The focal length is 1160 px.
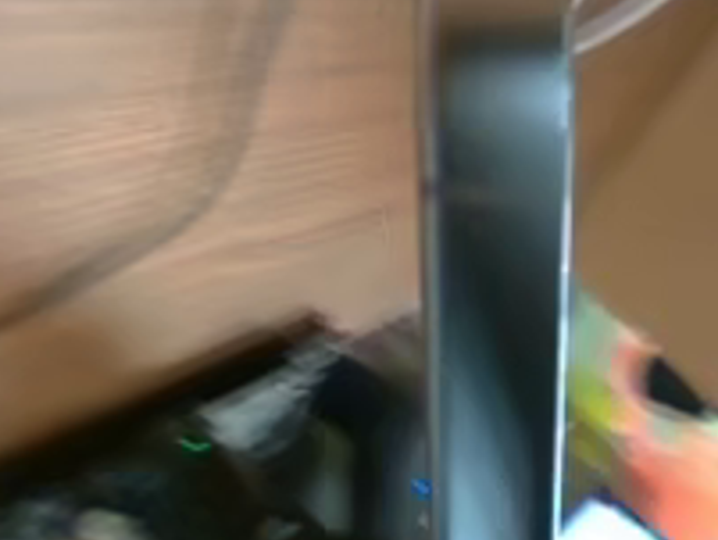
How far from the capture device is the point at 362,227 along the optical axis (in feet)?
2.168

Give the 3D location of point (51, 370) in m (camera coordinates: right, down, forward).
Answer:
(-0.129, 0.042, 0.517)

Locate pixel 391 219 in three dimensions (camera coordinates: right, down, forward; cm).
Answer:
(2.1, -3.0, 68.0)

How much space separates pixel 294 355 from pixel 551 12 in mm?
656

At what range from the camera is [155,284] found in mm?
522

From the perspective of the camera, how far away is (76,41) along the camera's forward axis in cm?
35.1

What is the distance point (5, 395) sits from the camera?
505 millimetres

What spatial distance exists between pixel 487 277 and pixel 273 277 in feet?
1.830

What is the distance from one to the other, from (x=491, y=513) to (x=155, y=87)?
347mm

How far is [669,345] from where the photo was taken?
1013 mm

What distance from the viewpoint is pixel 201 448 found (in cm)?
62.2

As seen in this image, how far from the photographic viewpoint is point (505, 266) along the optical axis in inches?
2.47

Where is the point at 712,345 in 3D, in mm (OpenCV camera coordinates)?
(310, 66, 989)

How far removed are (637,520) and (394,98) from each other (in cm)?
237.8

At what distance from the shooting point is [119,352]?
553 mm

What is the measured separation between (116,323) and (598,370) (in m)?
2.252

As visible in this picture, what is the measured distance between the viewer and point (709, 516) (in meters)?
2.634
